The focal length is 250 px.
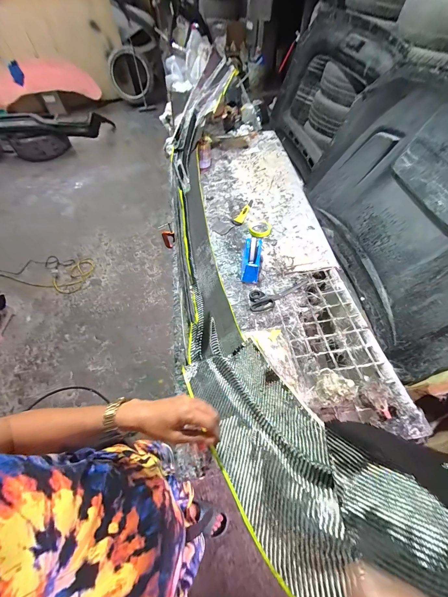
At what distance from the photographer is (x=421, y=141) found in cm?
131.6

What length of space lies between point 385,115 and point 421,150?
38.7cm

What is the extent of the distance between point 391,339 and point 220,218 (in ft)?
3.868

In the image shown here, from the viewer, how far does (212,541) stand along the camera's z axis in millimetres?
1096

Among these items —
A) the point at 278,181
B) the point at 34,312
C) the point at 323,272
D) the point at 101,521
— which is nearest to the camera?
the point at 101,521

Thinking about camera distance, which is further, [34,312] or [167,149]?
[34,312]

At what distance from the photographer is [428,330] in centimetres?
125.7

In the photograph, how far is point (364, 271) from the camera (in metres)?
1.649

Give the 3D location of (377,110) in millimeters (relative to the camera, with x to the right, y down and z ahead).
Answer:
(946, -1165, 1530)

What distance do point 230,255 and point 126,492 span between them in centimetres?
80.7

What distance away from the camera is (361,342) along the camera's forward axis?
2.489 feet

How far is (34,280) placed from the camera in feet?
6.578

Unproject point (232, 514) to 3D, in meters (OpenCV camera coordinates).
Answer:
(0.042, 1.017, 1.163)

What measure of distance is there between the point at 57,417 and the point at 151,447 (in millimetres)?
382

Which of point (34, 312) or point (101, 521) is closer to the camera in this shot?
point (101, 521)

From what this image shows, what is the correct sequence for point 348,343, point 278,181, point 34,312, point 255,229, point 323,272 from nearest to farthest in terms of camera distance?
point 348,343 < point 323,272 < point 255,229 < point 278,181 < point 34,312

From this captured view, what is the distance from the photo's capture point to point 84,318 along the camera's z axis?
1.819m

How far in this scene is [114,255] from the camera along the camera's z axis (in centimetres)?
210.9

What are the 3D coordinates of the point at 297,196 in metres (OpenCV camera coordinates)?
(0.356, -0.496, 1.204)

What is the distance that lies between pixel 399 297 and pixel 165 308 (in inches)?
57.90

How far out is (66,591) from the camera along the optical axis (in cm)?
21.4

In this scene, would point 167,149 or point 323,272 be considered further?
point 167,149

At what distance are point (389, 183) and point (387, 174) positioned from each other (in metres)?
0.089
